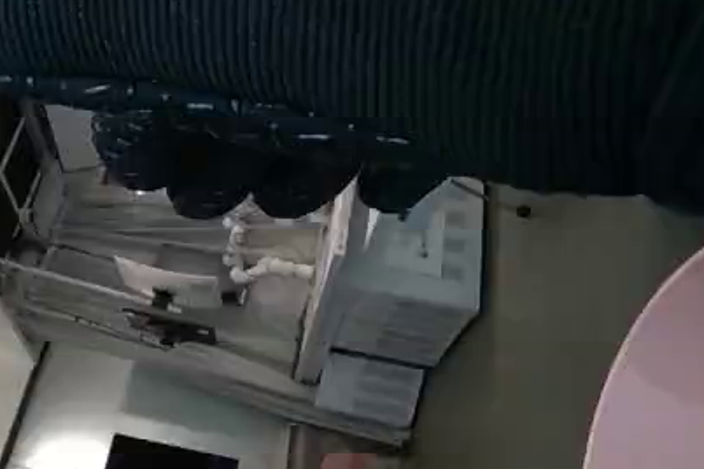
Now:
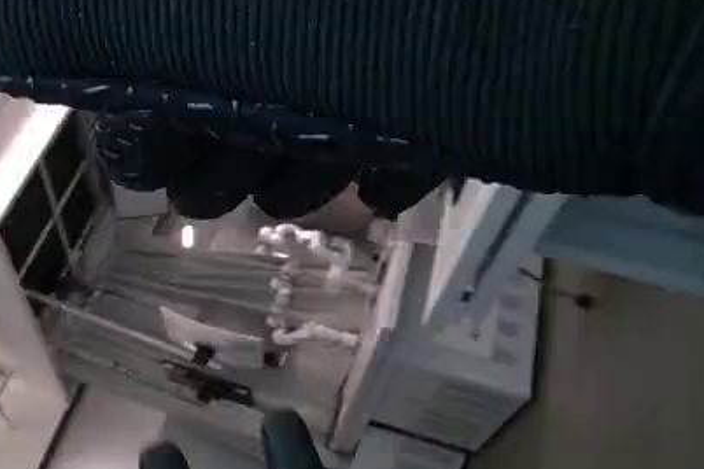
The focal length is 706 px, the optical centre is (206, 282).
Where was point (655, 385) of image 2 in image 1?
[591, 285]
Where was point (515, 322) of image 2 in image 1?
[462, 238]
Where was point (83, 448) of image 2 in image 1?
[55, 404]
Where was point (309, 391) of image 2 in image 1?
[270, 324]
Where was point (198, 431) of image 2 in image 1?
[166, 375]
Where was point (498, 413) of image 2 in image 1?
[450, 328]
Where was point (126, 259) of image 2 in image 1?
[77, 212]
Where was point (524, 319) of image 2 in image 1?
[470, 234]
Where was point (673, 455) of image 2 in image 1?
[608, 349]
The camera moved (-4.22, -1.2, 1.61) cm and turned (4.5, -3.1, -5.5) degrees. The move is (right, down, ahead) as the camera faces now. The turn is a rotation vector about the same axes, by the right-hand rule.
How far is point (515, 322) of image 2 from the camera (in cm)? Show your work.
Match in image 1: (462, 238)
Lens distortion: small
Corrected for the turn = (462, 238) rotated by (-4.5, 3.1, 5.5) degrees = (506, 320)
Shift in x = 506 - 515 = -9 px, too small to triangulate
Depth ≈ 336.6 cm
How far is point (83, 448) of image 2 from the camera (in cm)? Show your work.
Match in image 1: (55, 404)
Lens distortion: small
Corrected for the turn = (55, 404) rotated by (-4.5, 3.1, 5.5) degrees = (79, 447)
Shift in x = 79 - 83 = -4 px, too small to triangulate
Depth ≈ 477.6 cm
